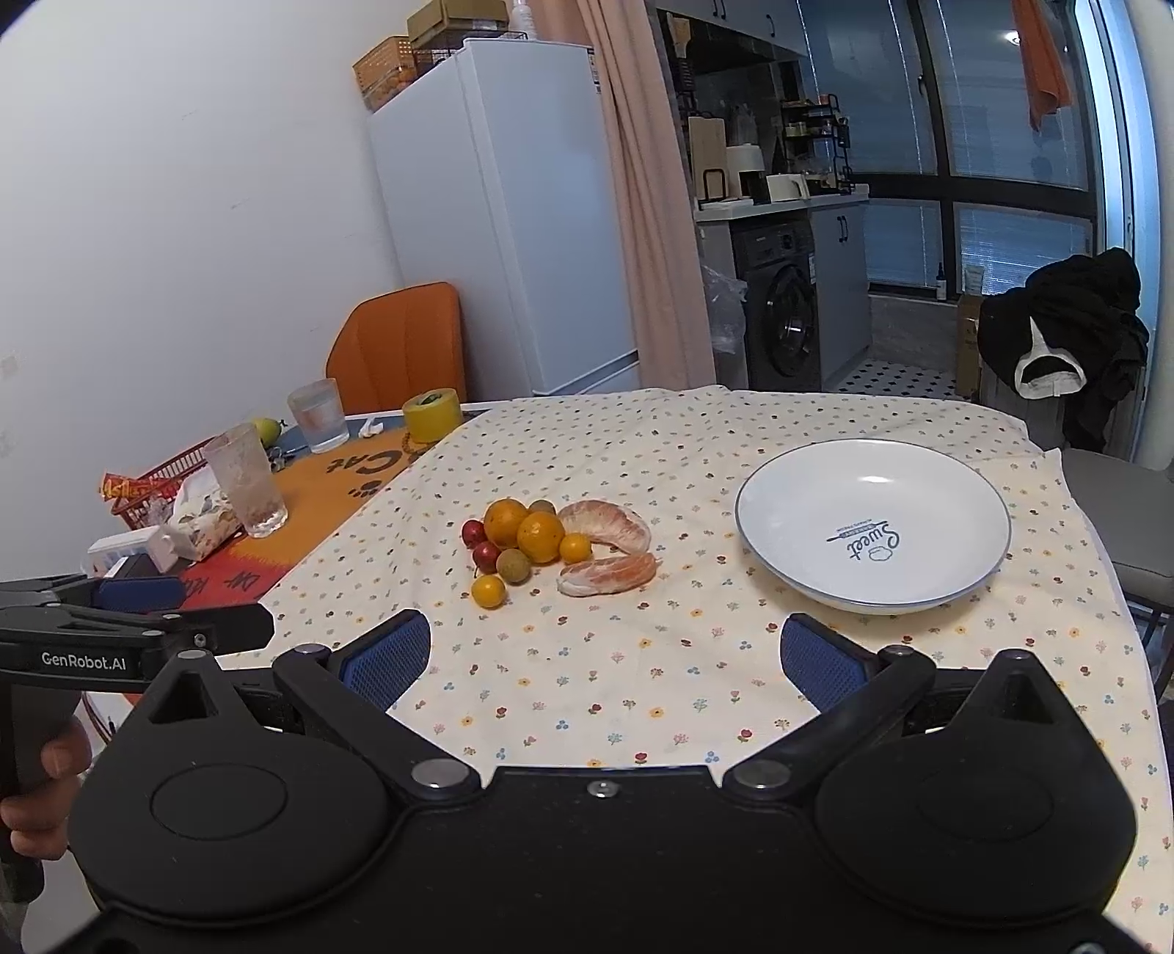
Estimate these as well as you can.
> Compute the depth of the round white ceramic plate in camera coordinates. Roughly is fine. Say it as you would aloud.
three hundred eighty-two millimetres
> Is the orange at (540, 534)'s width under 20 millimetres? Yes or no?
no
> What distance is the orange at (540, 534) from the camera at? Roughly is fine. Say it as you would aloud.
four hundred twenty-two millimetres
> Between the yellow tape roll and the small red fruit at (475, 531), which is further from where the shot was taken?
the yellow tape roll
